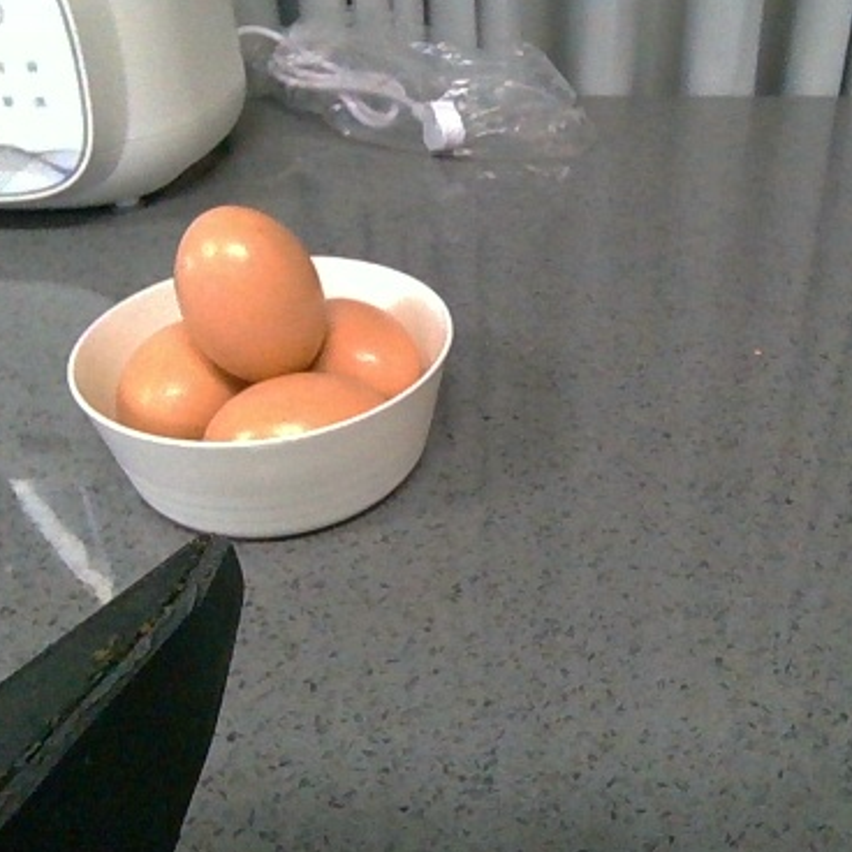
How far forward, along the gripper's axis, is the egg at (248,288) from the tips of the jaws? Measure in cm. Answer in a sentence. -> The approach depth from the fingertips to the egg at (248,288) is about 16.7 centimeters.
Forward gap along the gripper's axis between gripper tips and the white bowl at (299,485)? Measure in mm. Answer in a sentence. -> The approach-axis offset between the TCP and the white bowl at (299,485) is 130 millimeters.
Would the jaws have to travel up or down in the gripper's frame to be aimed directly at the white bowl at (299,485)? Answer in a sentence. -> In the gripper's own frame, the vertical direction toward the white bowl at (299,485) is down.
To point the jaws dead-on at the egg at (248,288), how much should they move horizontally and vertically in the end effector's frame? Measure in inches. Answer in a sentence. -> The in-plane displacement from the gripper axis to the egg at (248,288) amounts to 3.5 inches to the left and 1.8 inches down.
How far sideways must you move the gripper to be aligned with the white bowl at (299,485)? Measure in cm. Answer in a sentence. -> Laterally, the white bowl at (299,485) lies away from the gripper tips by 7.1 centimeters to the left.
